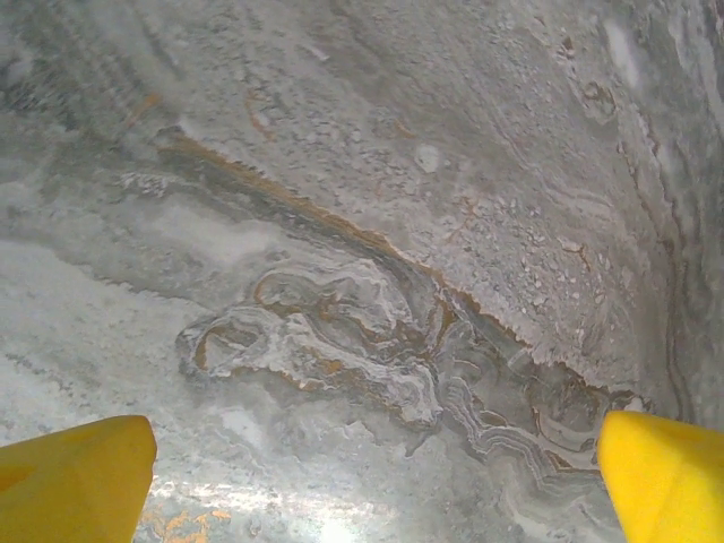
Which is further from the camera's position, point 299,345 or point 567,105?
point 567,105

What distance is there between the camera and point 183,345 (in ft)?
0.457

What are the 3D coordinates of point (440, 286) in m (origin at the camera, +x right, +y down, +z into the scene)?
(0.029, 0.006, 0.175)

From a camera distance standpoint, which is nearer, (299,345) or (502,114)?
(299,345)

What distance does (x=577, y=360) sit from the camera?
0.691 ft

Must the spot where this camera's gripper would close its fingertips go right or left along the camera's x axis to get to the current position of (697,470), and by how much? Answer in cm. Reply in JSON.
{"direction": "right", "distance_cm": 4.8}

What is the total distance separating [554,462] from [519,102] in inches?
6.56

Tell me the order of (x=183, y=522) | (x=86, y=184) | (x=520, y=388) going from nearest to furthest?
(x=86, y=184) → (x=183, y=522) → (x=520, y=388)

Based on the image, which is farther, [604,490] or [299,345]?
[604,490]

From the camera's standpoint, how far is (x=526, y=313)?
195mm

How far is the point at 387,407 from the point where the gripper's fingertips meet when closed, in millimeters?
81

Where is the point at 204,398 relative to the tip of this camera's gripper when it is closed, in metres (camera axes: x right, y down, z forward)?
(-0.054, 0.006, 0.051)

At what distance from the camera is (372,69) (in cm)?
15.4

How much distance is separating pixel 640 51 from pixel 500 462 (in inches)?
7.89

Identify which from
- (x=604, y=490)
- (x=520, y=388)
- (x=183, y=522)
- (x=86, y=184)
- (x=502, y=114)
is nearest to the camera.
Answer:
(x=86, y=184)

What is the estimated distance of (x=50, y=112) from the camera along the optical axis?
119mm

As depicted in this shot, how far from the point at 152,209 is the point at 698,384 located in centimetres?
29.4

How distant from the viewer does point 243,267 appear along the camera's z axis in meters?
0.144

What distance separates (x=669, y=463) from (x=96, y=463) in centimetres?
9.6

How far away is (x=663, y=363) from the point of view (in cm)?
23.8

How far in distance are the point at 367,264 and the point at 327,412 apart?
56 millimetres

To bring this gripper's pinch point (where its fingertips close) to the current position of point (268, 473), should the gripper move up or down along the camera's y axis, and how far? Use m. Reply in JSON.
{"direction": "down", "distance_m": 0.036}

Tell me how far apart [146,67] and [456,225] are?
11.7 cm

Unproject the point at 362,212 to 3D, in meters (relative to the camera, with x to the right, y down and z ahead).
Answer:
(-0.002, -0.021, 0.158)

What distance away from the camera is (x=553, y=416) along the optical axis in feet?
0.684

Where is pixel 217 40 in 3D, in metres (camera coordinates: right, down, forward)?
(-0.045, -0.070, 0.133)

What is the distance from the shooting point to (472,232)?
178mm
